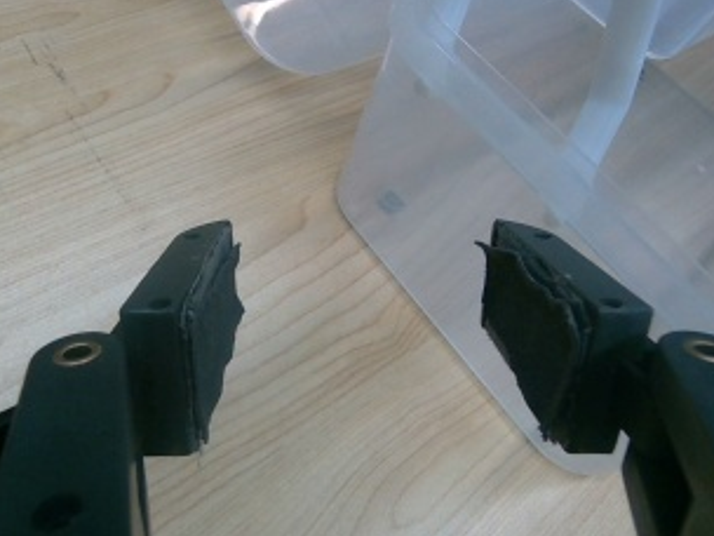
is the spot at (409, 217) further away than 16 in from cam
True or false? false
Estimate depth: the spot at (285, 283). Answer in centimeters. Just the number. 21.4
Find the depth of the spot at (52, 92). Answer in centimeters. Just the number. 22.7
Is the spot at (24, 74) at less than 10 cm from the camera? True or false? false
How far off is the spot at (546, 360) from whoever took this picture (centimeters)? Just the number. 8.7
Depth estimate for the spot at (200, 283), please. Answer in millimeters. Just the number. 83
